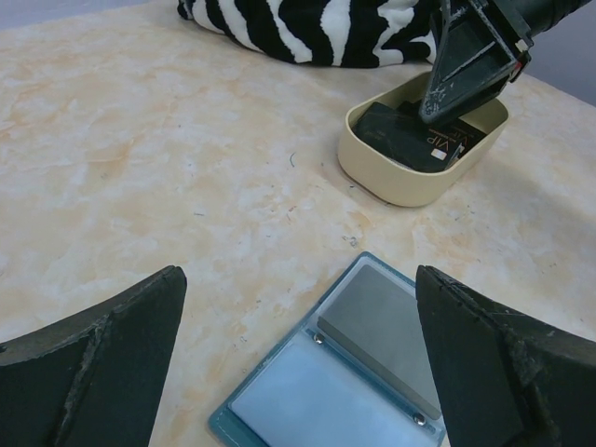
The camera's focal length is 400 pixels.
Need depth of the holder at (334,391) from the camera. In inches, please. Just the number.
8.7

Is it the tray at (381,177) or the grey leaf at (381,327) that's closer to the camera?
grey leaf

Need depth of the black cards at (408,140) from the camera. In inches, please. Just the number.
13.5

